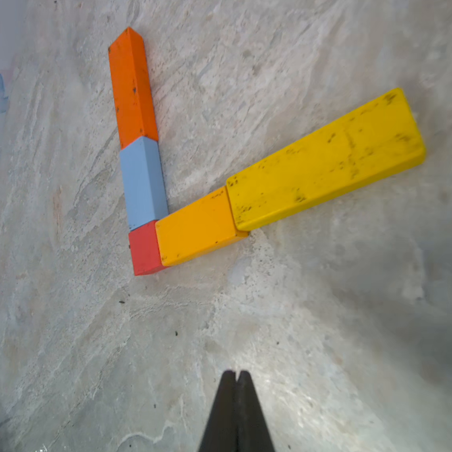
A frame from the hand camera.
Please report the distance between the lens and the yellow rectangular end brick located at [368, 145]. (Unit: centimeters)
Measured from the camera, the yellow rectangular end brick located at [368, 145] is 11.6 centimeters away.
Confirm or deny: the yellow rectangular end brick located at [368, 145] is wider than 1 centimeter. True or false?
true
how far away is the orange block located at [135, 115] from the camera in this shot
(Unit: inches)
Looking through the camera, the orange block located at [135, 115] is about 7.8 inches away.
